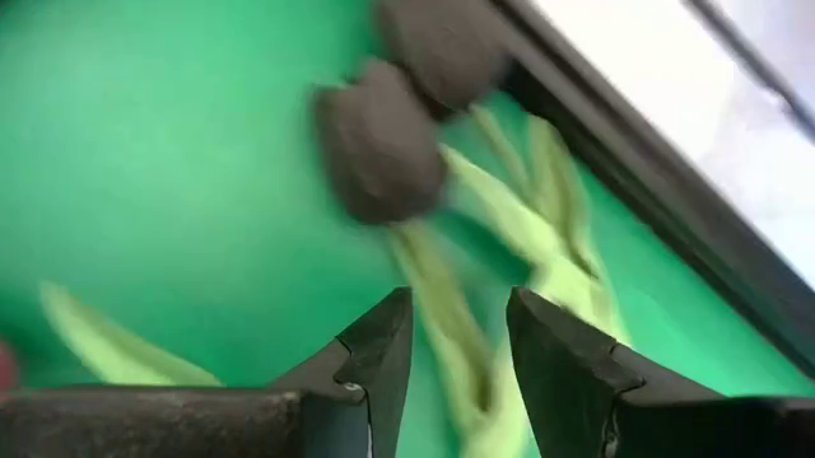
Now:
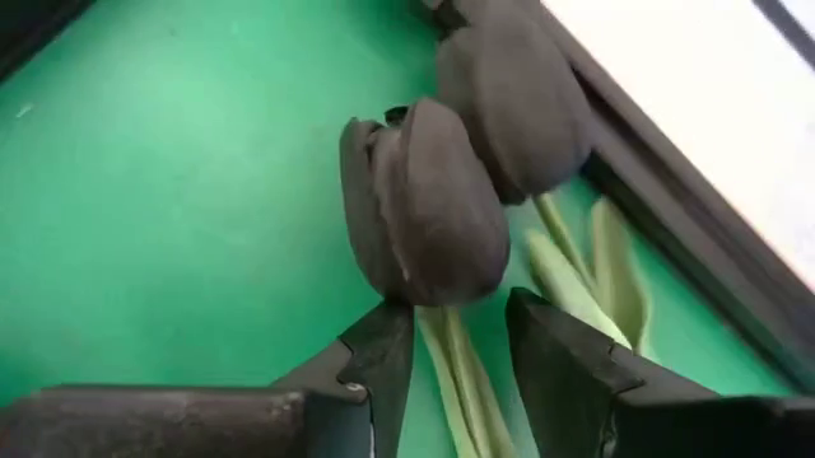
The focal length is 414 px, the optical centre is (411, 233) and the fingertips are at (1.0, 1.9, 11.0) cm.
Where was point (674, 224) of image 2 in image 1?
[600, 135]
